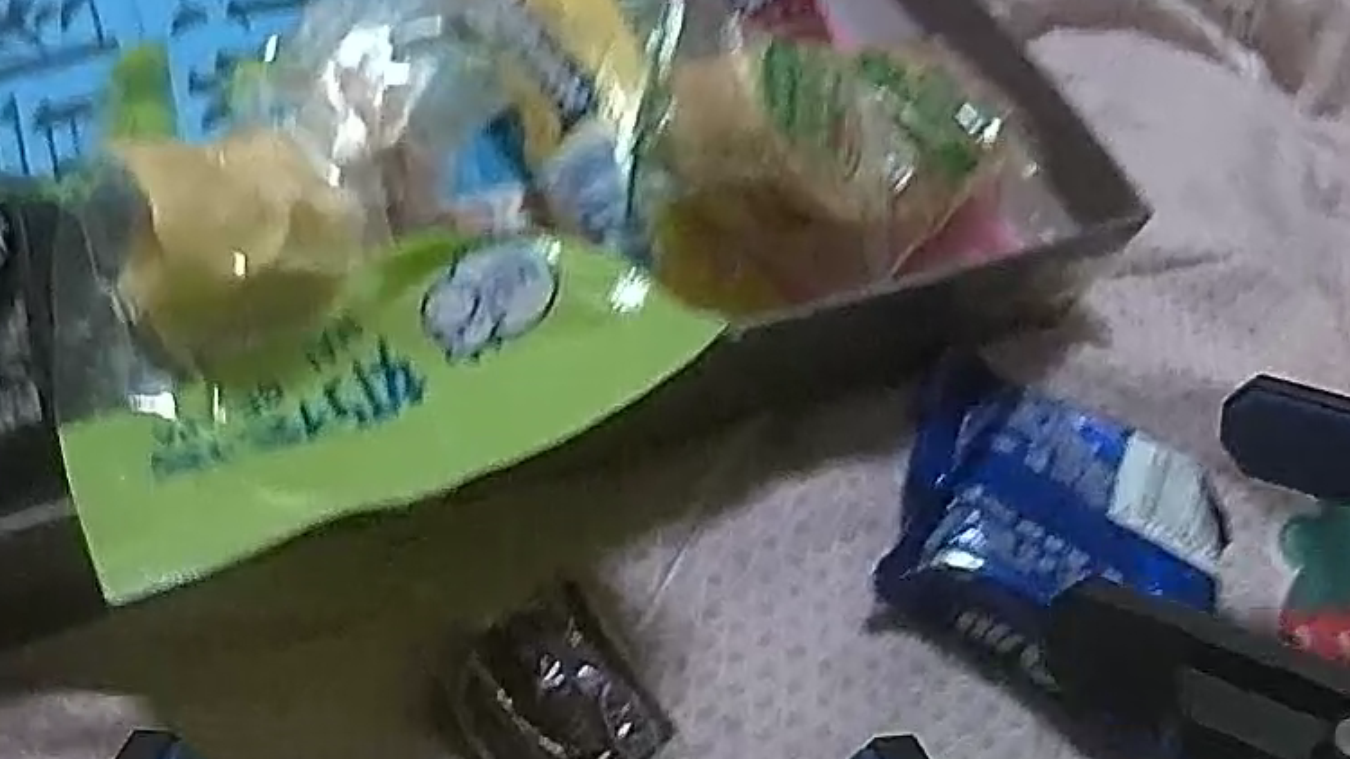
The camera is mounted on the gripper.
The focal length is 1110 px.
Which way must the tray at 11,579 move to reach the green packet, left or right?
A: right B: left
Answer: A: right
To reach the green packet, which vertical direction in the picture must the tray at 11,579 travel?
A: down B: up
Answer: B: up
